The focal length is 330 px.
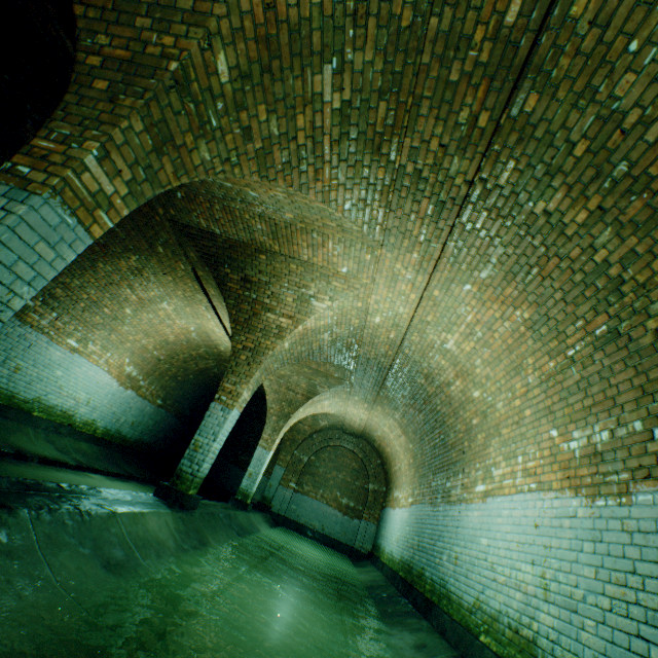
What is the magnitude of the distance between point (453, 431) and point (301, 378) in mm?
5328

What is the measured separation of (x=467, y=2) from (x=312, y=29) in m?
1.20

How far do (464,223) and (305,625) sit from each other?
557 centimetres

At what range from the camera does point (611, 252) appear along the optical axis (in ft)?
9.67

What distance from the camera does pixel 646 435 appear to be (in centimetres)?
261

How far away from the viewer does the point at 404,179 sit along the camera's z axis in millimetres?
3793

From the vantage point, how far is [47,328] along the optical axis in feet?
24.9

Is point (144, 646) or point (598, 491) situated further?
point (598, 491)

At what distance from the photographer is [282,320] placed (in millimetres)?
6738

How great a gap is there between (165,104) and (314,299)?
13.6ft

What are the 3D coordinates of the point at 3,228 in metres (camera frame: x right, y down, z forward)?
(-1.95, -0.60, 1.97)

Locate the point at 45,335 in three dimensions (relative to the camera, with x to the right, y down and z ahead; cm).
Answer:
(-654, 15, 760)

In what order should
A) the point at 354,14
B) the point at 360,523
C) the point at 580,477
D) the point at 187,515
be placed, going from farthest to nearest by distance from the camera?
the point at 360,523
the point at 187,515
the point at 580,477
the point at 354,14

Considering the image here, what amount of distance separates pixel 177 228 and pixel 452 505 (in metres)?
7.55

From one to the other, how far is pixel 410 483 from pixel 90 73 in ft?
36.0

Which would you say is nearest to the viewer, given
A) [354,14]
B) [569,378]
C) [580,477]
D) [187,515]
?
[354,14]

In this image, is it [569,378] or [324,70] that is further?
[569,378]

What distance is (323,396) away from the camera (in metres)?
11.2

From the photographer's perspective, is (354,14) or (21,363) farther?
(21,363)

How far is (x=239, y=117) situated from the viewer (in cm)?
302

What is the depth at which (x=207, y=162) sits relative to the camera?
3125 mm

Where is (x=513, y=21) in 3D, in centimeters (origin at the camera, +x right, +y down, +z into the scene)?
(137, -228, 243)

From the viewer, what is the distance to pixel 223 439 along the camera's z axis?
652cm
